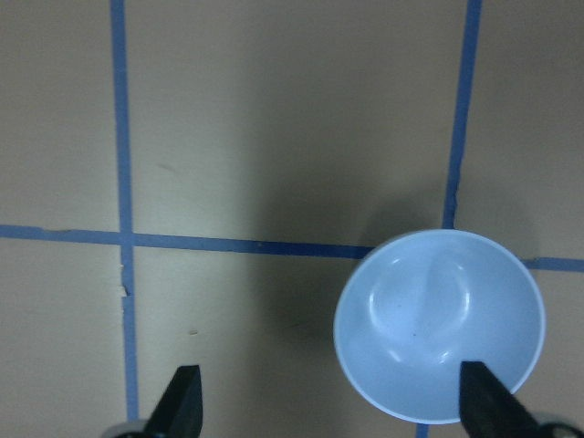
Question: Please report the distance between the lens and point (x=179, y=249). Report lengths in inches. Answer in JSON.
Answer: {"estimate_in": 12.7}

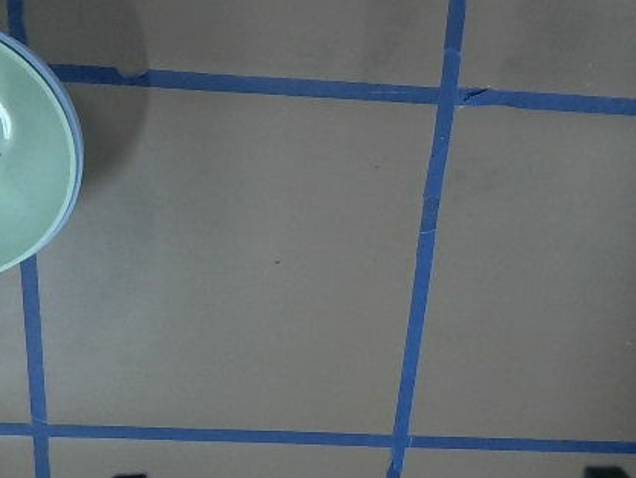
Question: Please report the distance between the lens and point (x=594, y=295). Report lengths in inches. Answer in JSON.
Answer: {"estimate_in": 18.2}

